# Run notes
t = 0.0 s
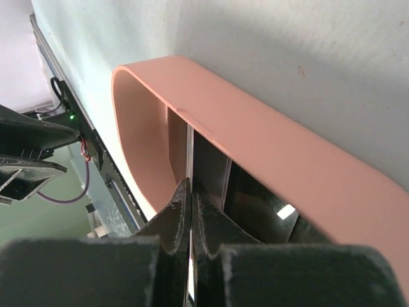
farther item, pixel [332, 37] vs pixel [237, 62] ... pixel [237, 62]
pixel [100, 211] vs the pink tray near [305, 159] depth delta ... 28.7 inches
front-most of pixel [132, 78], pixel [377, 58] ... pixel [377, 58]
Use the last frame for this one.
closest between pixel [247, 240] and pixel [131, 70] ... pixel [247, 240]
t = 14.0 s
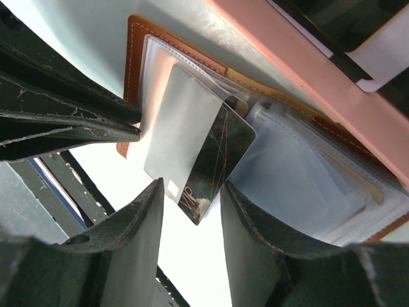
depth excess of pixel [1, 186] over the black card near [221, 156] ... 9.9 inches
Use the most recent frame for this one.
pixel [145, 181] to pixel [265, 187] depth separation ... 3.1 inches
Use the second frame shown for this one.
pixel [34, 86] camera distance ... 4.6 inches
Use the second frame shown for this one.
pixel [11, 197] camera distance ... 15.4 inches
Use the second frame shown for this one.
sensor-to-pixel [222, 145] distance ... 5.2 inches
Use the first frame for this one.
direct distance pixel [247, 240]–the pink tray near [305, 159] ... 1.5 inches
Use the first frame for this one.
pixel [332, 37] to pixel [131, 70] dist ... 3.8 inches
